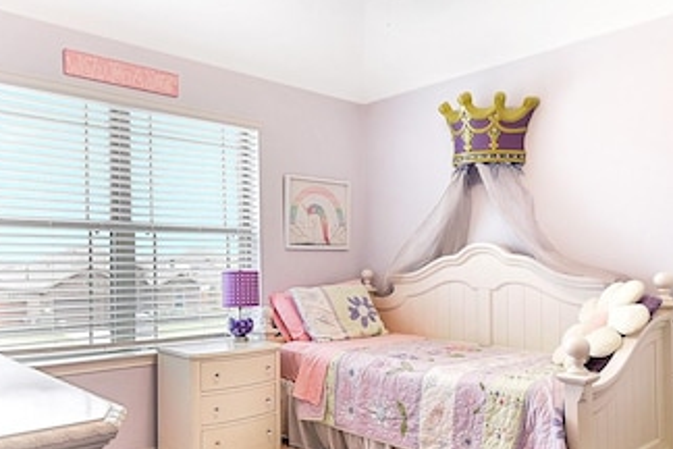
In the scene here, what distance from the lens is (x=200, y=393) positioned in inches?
118

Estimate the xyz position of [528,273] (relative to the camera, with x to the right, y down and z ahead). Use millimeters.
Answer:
(1064, 275, 3434)

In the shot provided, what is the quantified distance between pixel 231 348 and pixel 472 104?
2027 millimetres

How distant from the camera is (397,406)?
2880mm

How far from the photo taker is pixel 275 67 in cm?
393

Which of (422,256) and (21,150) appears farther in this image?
(422,256)

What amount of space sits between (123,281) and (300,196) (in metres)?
1.35

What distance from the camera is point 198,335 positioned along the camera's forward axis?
3566 millimetres

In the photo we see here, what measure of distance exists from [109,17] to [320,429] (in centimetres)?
252

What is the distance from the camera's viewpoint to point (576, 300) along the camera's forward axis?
3.23 metres

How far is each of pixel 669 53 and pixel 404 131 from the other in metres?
1.70

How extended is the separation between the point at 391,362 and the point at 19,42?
242cm

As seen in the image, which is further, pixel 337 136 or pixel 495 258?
pixel 337 136

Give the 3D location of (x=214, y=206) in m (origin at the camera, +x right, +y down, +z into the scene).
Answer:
(-0.76, -0.11, 3.66)

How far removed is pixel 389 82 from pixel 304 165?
884mm

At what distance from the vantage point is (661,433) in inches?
115

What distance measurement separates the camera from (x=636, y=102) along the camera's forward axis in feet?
10.5

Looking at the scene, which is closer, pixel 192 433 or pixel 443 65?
pixel 192 433

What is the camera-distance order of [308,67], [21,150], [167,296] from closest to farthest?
[21,150] < [167,296] < [308,67]

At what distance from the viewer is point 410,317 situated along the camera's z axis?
4028 millimetres

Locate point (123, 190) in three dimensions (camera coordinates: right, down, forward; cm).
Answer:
(-118, -19, 324)

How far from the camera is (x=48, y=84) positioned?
293 cm

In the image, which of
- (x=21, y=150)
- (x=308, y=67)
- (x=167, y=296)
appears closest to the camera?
(x=21, y=150)
